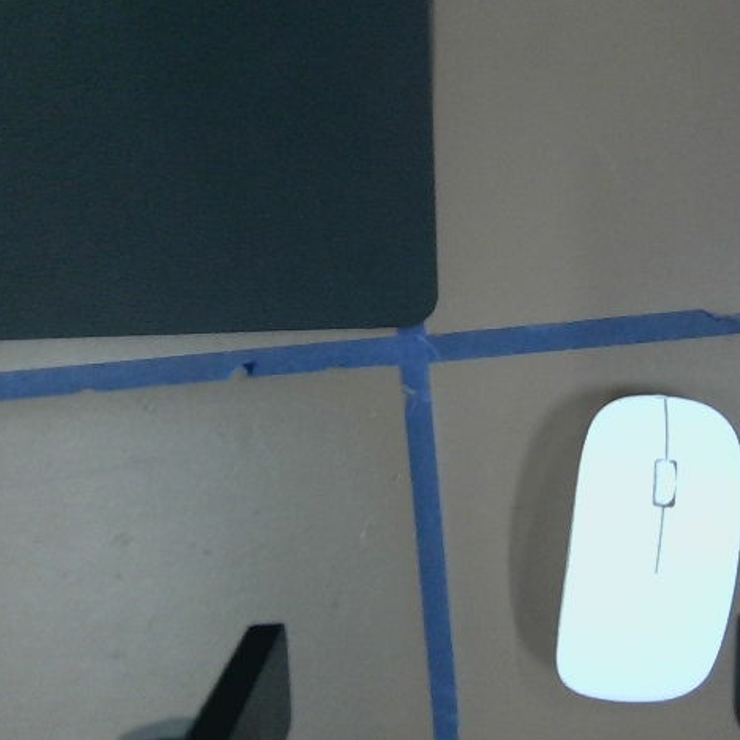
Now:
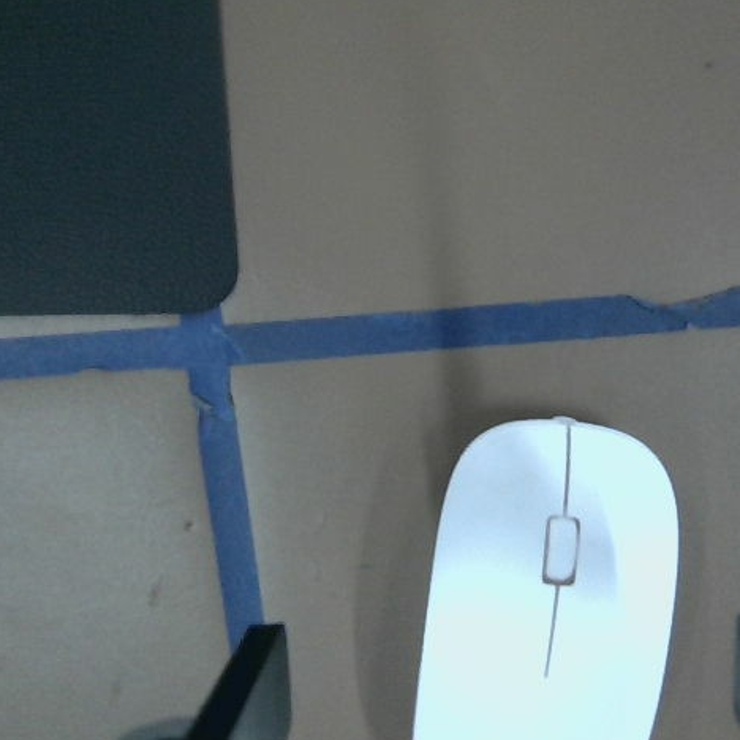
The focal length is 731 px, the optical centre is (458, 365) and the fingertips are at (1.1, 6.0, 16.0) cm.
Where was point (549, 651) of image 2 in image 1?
[658, 554]
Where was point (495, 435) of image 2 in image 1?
[614, 406]
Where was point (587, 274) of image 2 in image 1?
[673, 296]
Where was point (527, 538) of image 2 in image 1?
[640, 475]
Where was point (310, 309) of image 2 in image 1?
[485, 323]
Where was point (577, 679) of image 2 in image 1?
[677, 574]
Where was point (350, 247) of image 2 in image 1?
[513, 281]
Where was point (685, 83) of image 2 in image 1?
[736, 167]
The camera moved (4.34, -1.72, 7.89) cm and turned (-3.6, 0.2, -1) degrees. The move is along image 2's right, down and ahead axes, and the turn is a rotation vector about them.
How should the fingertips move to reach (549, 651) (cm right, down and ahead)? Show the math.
Match in image 1: (658, 554)
Lens distortion: small
Without the rotation = (658, 554) rotated by (3.6, -0.2, 1) degrees = (650, 509)
Disparity in y = 509 − 651 = -142 px
Pixels from centre = 509 − 365 = 144 px
Depth = (focal length × move down − pixels from centre × move ahead) / disparity = (731 × (-1.72) − 144 × 7.89) / (-142) = (-1257.32 − 1136.16) / (-142) = -2393.48 / (-142) = 16.9 cm
Right of the camera = (x − centre x) × depth / focal length = (549 − 458) × 16.9 / 731 = 2.1 cm
Down from the camera = (y − centre y) × depth / focal length = (651 − 365) × 16.9 / 731 = 6.6 cm
Offset = (right, down, depth) − fingertips = (2.1, 6.6, 16.9) − (1.1, 6.0, 16.0) = (1.0, 0.6, 0.9) cm
Between the fingers? maybe
